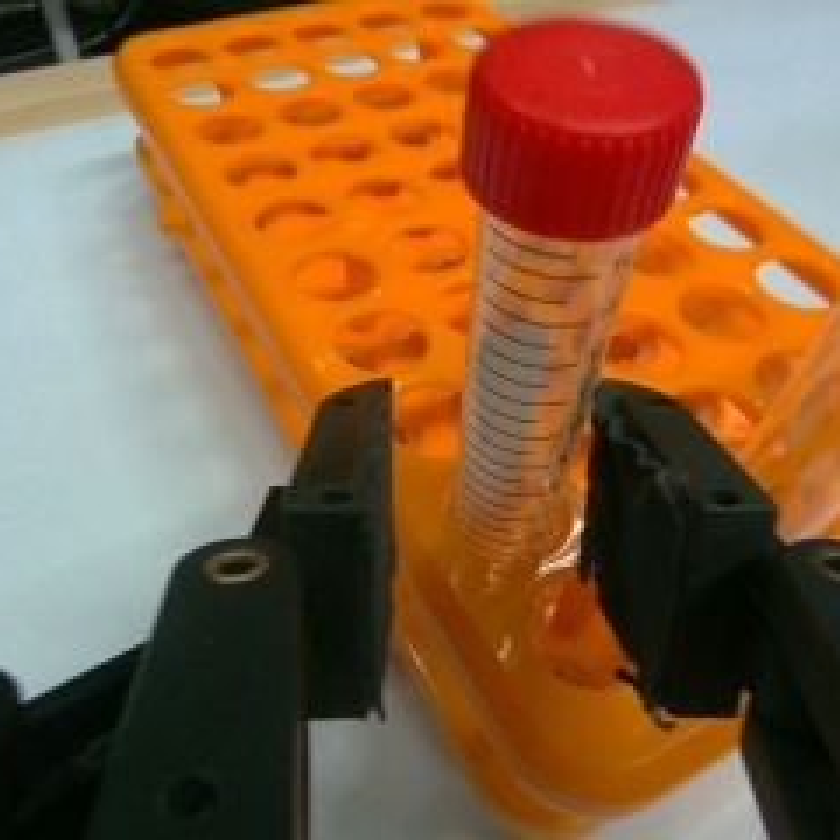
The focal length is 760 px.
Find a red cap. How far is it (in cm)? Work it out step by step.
Position in the image: (586, 92)
Opposite edges: (465, 113), (687, 145)
Apparent size = √((687 - 465)² + (145 - 113)²) = 224 px
Real size ≈ 1.9 cm
Distance = focal length · real size / apparent size = 760 · 1.9 / 224 = 6.4 cm
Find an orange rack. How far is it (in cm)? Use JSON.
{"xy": [295, 103], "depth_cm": 21.1}
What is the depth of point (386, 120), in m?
0.206
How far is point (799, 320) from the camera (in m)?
0.160
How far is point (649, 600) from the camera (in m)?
0.080
